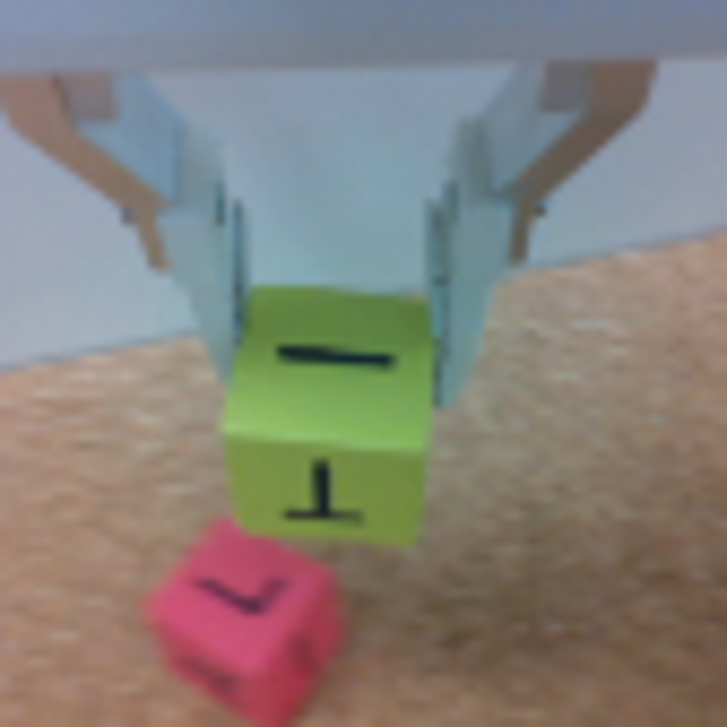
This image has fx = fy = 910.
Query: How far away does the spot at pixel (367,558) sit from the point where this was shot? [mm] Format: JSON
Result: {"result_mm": 263}
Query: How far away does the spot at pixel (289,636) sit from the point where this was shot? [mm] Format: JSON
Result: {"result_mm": 215}
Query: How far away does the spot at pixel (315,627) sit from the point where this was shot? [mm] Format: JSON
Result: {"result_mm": 225}
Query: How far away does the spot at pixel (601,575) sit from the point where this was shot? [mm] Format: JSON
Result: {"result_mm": 256}
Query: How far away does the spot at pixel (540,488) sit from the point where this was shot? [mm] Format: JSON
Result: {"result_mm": 275}
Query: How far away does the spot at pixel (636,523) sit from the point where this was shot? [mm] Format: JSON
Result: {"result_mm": 266}
